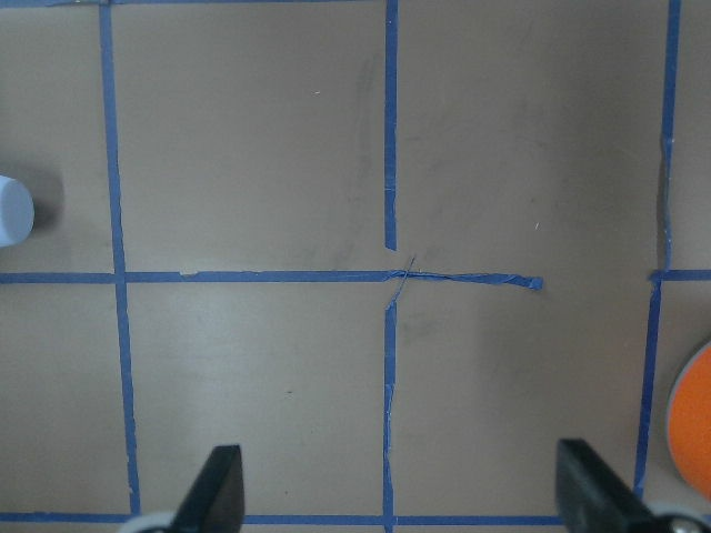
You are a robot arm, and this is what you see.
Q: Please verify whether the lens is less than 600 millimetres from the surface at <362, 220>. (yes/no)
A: yes
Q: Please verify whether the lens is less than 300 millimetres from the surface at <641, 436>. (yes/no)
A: no
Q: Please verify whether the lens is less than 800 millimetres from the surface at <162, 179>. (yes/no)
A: yes
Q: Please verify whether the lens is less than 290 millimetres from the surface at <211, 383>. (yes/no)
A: no
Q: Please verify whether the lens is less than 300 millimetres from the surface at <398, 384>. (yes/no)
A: no
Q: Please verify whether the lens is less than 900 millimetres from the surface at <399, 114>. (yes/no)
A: yes
